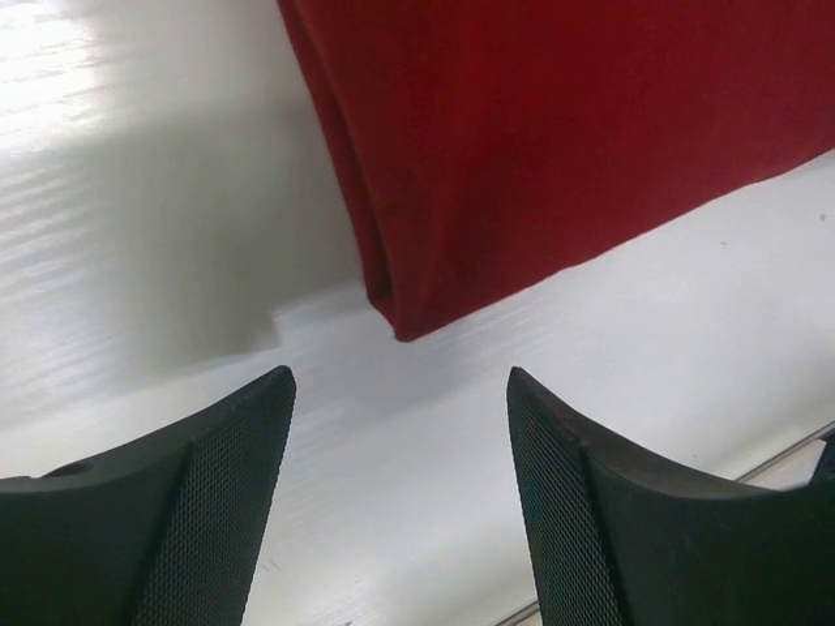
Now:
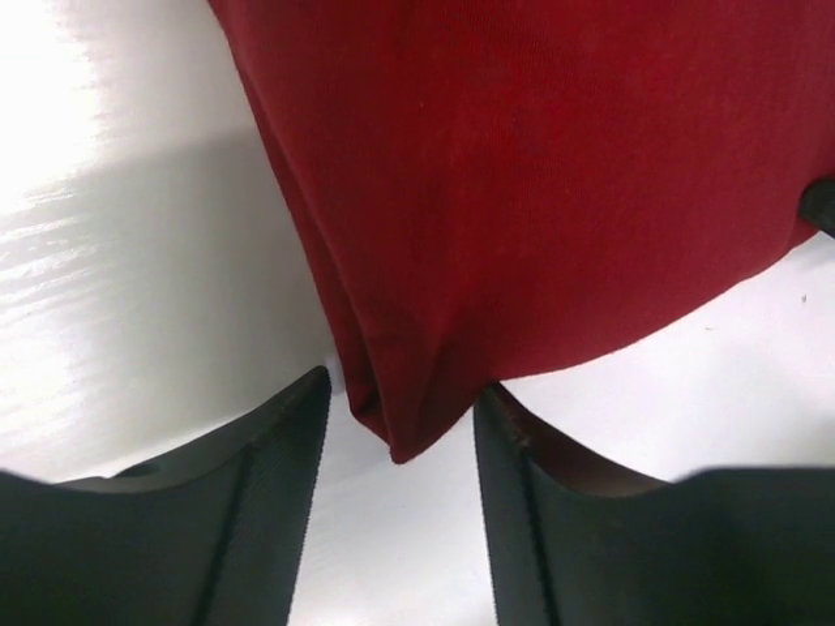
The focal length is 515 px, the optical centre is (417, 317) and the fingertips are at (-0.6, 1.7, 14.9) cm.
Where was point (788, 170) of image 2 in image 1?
[812, 50]
